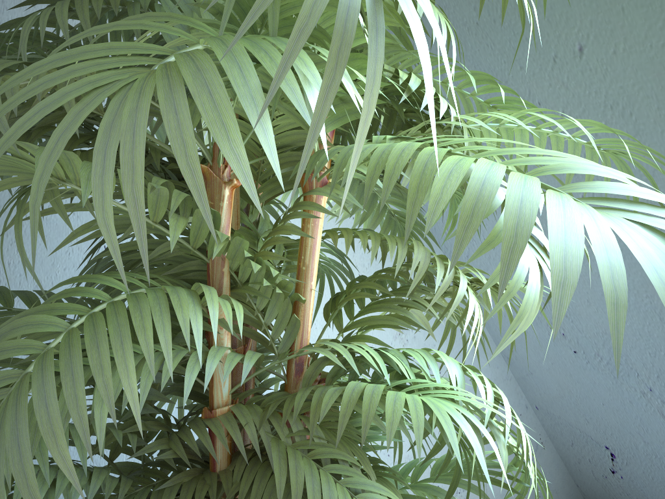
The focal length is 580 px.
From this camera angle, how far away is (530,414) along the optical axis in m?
2.30

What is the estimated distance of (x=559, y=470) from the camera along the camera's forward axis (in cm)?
238

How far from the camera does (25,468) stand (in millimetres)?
381

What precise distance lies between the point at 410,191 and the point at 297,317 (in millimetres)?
284

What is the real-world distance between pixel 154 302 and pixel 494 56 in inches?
44.3

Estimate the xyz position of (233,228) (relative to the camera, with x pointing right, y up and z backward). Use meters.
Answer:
(-0.12, 0.02, -0.68)

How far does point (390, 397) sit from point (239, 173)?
0.30 m

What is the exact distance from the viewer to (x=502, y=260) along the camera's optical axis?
0.28 meters

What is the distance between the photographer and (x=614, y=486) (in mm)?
2171

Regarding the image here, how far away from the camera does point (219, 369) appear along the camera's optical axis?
61cm

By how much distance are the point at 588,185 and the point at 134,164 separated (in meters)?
0.24

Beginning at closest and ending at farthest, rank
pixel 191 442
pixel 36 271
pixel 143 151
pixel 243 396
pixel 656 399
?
pixel 143 151
pixel 191 442
pixel 243 396
pixel 36 271
pixel 656 399

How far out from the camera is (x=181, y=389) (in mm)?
776

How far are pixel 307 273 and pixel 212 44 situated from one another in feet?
1.24

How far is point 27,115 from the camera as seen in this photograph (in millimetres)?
258

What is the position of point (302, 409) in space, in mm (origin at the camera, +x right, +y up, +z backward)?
(-32, -174, -626)

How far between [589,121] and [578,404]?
5.22 ft

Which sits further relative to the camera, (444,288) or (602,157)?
(602,157)

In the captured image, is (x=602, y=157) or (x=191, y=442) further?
(x=602, y=157)

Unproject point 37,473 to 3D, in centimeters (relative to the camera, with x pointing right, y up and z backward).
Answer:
(-36, -27, -70)

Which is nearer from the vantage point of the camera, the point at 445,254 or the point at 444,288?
the point at 444,288

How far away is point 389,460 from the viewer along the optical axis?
2021 millimetres

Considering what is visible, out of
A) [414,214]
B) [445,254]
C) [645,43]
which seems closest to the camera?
[414,214]
